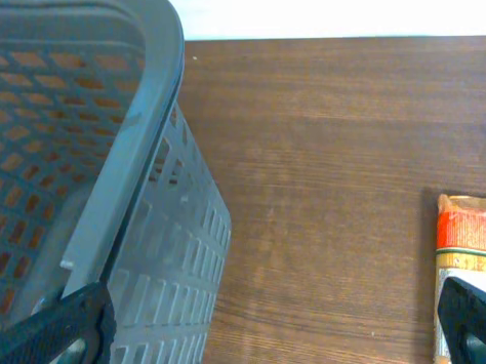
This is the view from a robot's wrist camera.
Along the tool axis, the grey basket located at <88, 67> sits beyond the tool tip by 18.7 cm.
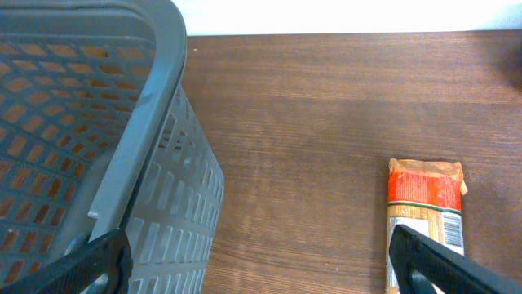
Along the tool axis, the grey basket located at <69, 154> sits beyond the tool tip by 28.3 cm.
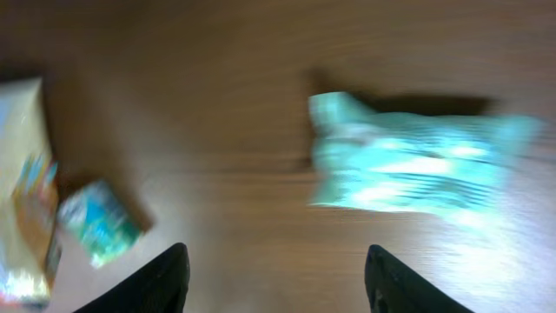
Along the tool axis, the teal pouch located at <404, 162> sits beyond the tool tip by 10.8 cm.
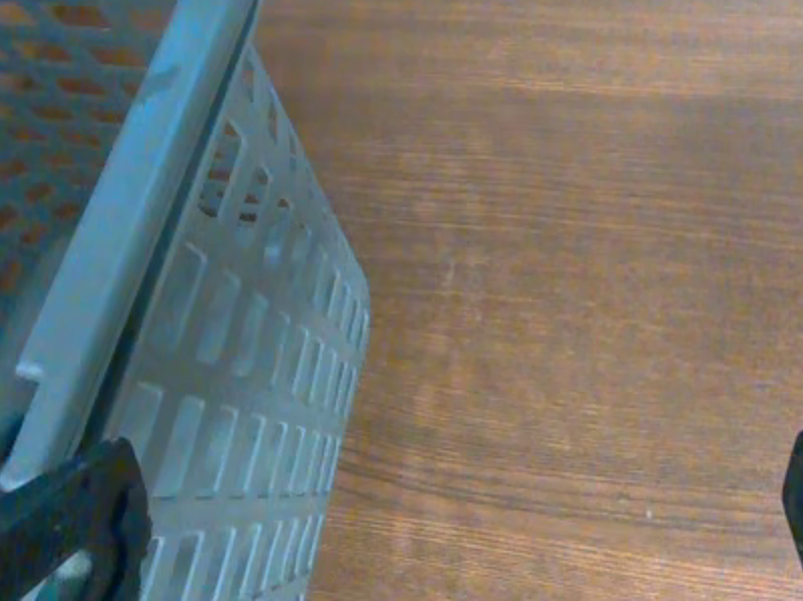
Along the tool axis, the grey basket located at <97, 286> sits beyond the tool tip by 3.2 cm.
